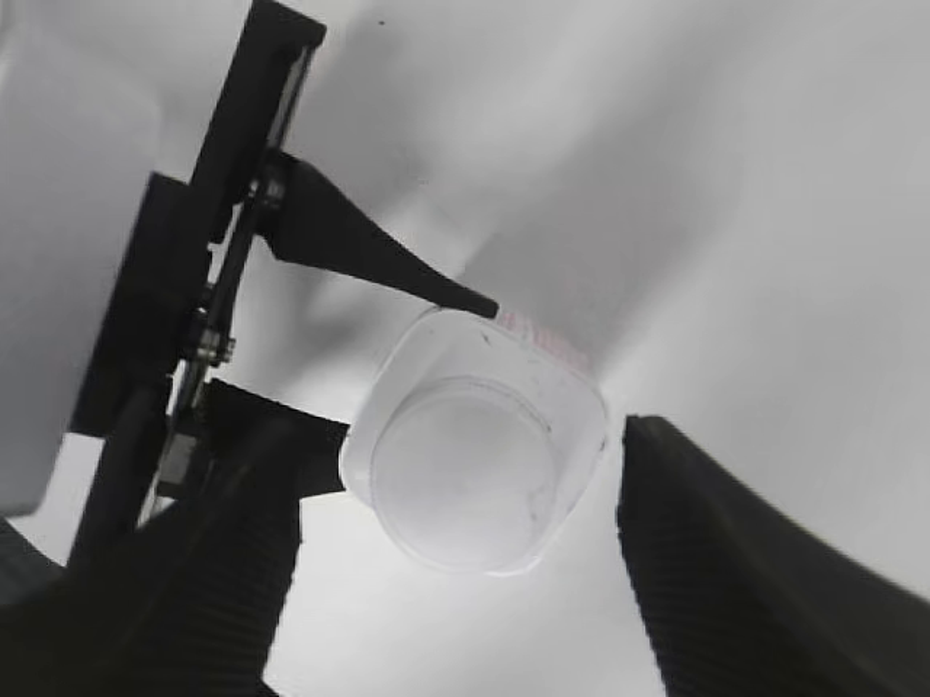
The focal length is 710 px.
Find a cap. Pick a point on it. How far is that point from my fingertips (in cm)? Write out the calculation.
Where the fingertips would meet: pixel (461, 472), depth ≈ 12.1 cm
Cap: pixel (462, 471), depth ≈ 14.9 cm
Forward = object depth - fingertip depth = 14.9 - 12.1 = 2.8 cm
Right of the fingertips ≈ 0.0 cm
Down from the fingertips ≈ 0.6 cm
Straight-line distance = √(forward² + right² + down²) = √(2.8² + 0.0² + 0.6²) = 2.9 cm
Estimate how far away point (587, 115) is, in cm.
26.3
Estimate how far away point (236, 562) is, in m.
0.09
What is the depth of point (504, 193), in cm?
26.9
